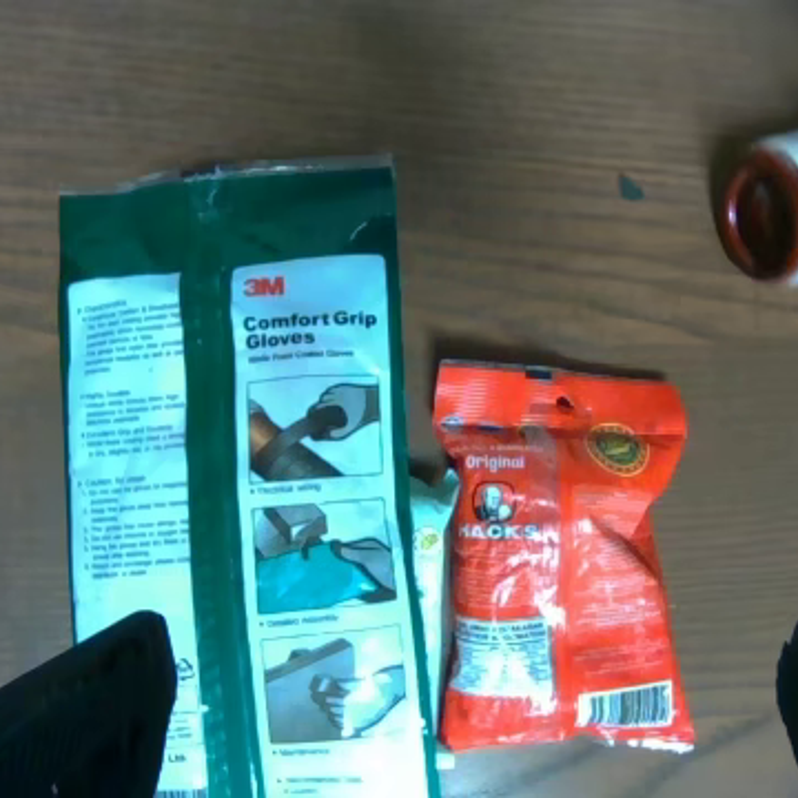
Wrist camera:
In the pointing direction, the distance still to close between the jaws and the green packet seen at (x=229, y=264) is 206 mm.
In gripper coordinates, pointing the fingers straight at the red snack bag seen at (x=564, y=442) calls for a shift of 38 mm to the right and 76 mm down.
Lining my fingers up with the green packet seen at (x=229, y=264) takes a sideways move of 96 mm to the left.
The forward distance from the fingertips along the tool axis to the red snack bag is 192 mm.
